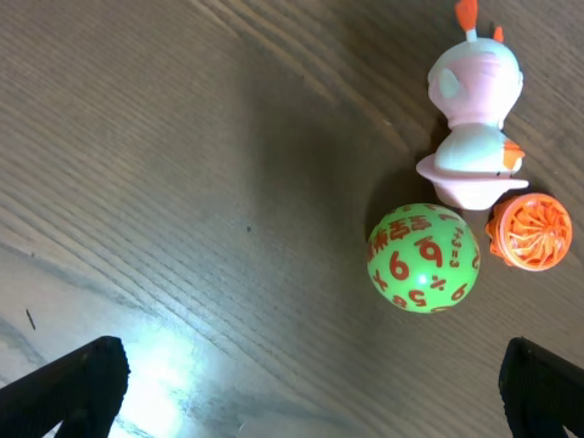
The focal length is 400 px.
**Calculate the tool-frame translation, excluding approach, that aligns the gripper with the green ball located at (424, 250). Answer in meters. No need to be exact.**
0.06 meters to the right; 0.04 meters down.

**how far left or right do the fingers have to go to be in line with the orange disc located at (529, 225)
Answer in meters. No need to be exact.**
0.15 meters to the right.

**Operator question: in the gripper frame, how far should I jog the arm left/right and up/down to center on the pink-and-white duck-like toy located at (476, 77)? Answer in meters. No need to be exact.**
0.10 meters to the right; 0.05 meters up.

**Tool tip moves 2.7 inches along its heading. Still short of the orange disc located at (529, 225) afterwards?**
Yep.

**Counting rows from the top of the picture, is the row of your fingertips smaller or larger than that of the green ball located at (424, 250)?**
Larger.

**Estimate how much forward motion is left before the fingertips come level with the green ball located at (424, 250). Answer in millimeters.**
111 millimeters.

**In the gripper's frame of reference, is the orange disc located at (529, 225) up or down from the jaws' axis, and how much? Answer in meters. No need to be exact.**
0.05 meters down.

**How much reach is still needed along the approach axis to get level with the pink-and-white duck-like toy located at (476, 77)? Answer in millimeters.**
177 millimeters.

